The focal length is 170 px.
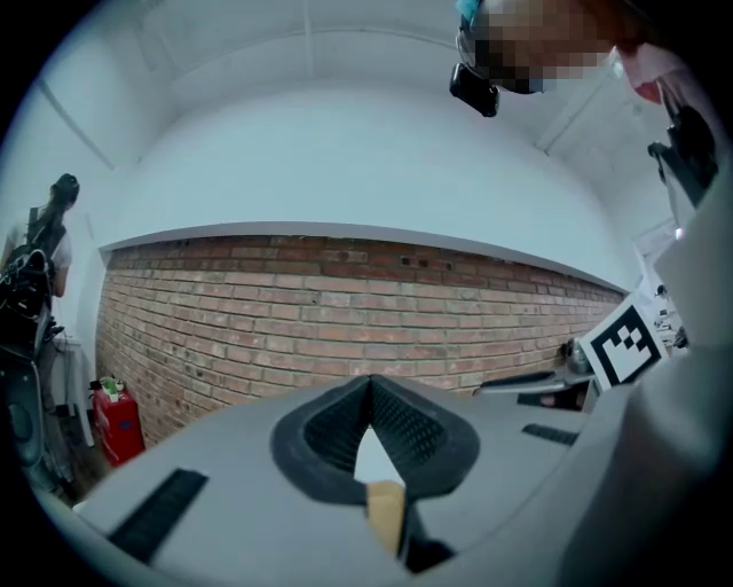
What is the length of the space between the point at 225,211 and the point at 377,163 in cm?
62.3

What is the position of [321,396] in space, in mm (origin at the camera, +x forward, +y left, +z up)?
(79, 24, -53)

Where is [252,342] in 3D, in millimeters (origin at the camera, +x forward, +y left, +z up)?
(546, 415, -178)

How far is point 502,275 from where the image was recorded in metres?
0.686

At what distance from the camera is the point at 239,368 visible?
1.700 ft

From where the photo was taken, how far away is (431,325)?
609mm

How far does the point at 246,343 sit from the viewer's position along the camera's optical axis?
0.542m

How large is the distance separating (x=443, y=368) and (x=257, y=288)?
2.483ft

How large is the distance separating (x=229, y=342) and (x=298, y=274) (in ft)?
1.218

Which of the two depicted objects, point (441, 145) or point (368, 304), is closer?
point (368, 304)

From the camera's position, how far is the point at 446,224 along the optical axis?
0.558 metres

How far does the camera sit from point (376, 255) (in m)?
0.656

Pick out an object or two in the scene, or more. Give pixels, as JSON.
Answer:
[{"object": "container", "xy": [386, 510]}]

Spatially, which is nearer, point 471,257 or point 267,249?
point 267,249

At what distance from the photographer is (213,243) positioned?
2.031ft

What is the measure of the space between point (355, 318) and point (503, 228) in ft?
2.311

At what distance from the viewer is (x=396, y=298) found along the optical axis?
62.3 centimetres

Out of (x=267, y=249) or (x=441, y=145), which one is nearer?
(x=267, y=249)
